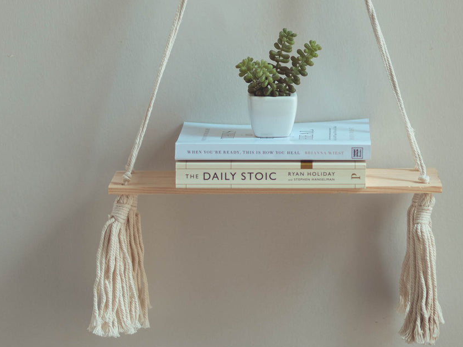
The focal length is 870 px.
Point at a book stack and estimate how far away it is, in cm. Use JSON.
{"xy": [274, 155], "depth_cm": 87.3}
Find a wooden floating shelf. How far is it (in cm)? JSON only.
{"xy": [373, 185], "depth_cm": 88.3}
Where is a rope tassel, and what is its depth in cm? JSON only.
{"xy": [420, 278], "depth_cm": 92.9}
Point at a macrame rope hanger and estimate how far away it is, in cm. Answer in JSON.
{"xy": [125, 218], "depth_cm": 92.5}
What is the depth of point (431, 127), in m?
0.97
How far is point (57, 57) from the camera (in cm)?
96.7
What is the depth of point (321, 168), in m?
0.87
